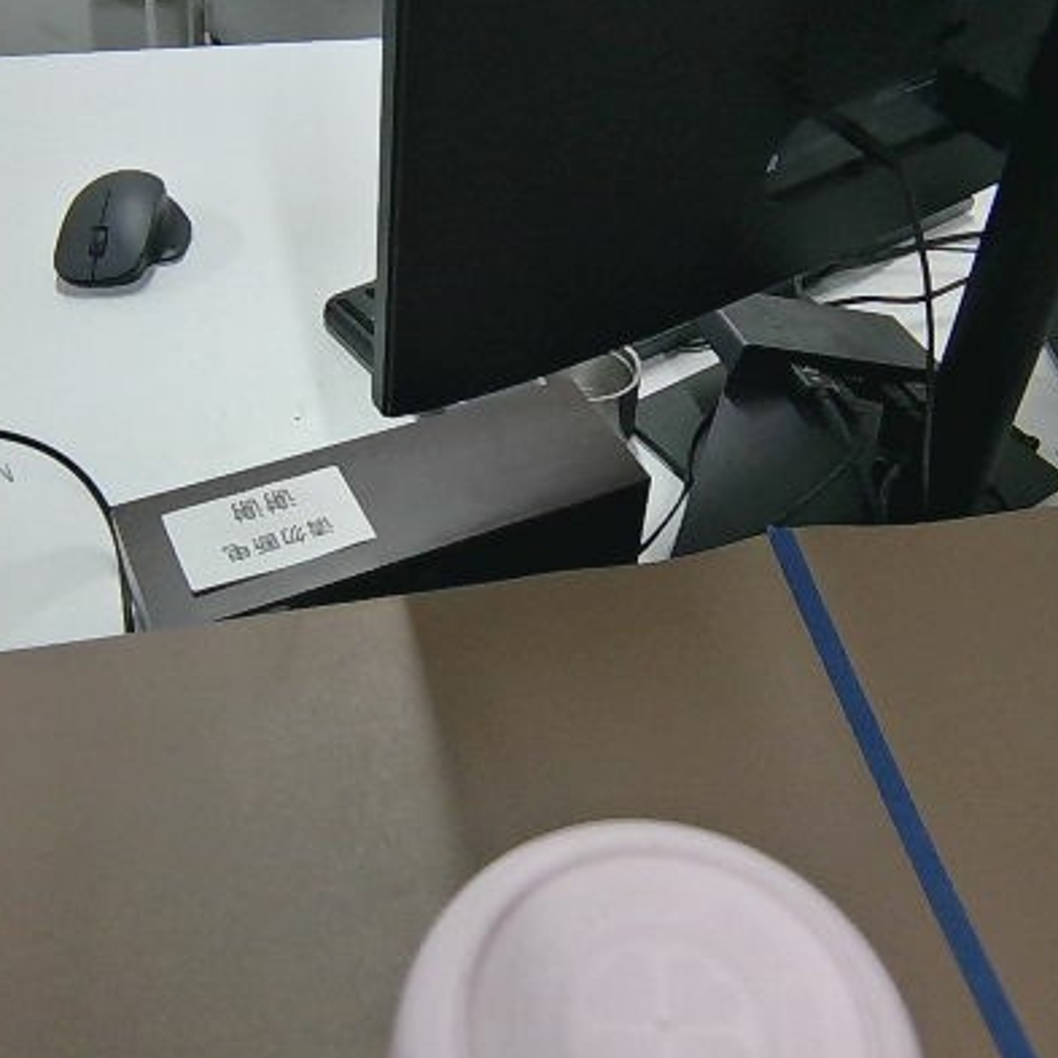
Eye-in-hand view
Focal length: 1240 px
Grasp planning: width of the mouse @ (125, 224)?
about 8.2cm

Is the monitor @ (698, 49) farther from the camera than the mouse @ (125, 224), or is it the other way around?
the mouse

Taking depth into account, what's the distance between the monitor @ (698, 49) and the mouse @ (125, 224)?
about 44.6cm

